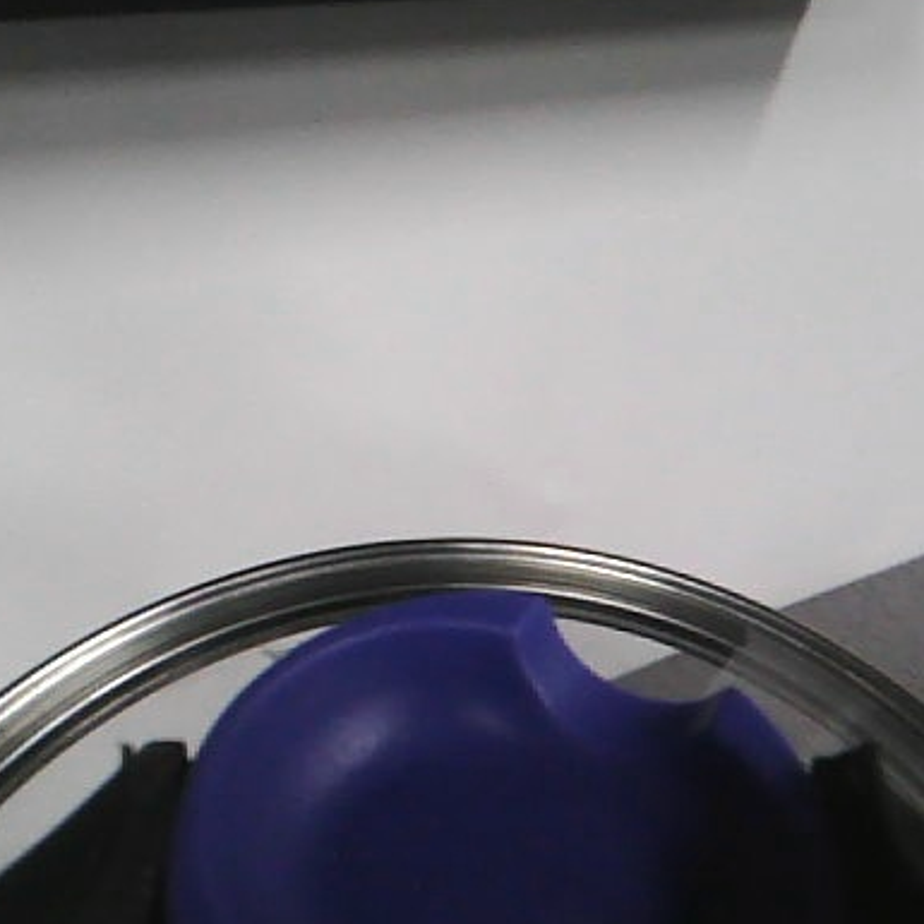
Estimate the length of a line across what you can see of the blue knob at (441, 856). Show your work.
Actual size ~ 5.7 cm
Opposite edges: (174, 856), (829, 856)
Size in pixels = 829 - 174 = 655 px
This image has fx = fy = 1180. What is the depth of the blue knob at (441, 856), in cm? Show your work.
Distance from the camera = focal length * actual size / size in pixels = 1180 * 5.7 / 655 = 10.3 cm
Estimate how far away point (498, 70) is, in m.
0.382
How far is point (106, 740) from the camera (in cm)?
23.0
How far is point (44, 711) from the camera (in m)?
0.175
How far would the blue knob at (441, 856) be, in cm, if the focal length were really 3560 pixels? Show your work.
Distance from the camera = focal length * actual size / size in pixels = 3560 * 5.7 / 655 = 31.0 cm
